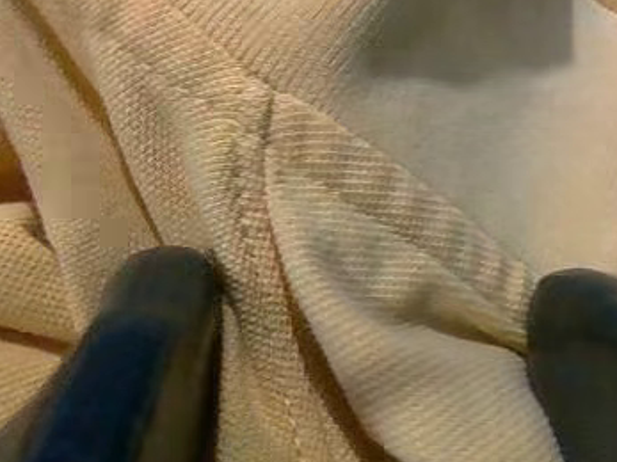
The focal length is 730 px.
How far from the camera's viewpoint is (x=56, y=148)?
0.328 feet

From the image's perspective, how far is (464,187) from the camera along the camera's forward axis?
107mm

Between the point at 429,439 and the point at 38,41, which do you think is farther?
the point at 38,41

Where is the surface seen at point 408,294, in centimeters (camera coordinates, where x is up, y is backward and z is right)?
(-0.8, -8.9, 1.2)

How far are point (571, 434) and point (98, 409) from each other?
0.050 meters

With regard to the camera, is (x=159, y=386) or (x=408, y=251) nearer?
(x=159, y=386)

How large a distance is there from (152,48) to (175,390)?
0.154 ft

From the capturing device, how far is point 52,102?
10.2cm

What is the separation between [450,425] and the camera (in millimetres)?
80

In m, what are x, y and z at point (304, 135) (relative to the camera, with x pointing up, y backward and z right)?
(0.012, -0.092, 0.000)

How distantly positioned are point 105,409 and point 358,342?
0.101 ft

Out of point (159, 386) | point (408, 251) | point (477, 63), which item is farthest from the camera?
point (477, 63)

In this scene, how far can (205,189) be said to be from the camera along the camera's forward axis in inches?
3.60

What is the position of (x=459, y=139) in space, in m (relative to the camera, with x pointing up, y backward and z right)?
(0.014, -0.110, 0.023)

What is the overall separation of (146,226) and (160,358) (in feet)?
0.112

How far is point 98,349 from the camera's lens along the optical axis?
0.233 feet

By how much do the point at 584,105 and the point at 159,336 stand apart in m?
0.089

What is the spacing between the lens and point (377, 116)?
0.330 ft

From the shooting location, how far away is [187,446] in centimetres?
7.4

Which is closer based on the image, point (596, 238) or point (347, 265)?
point (347, 265)

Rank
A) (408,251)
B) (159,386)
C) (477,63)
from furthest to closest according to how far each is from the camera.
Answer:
(477,63) > (408,251) > (159,386)

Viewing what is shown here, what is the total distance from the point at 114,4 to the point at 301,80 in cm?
2.7

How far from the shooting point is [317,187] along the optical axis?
0.300 feet
